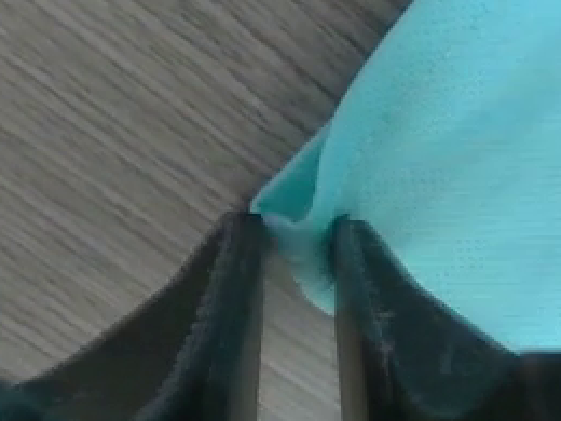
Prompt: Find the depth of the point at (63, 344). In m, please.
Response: ~0.162 metres

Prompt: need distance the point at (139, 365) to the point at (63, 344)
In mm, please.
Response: ~81 millimetres

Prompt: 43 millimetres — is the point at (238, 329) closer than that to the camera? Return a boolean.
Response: false

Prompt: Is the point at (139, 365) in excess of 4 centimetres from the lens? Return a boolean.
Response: true

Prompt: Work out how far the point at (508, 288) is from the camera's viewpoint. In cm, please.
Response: ~15.5 centimetres

